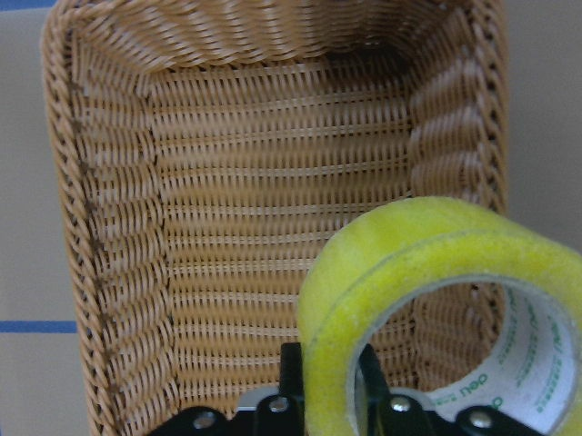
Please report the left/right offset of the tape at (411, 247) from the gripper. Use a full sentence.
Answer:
The horizontal offset in the image from the tool tip to the tape at (411, 247) is 2.3cm to the right.
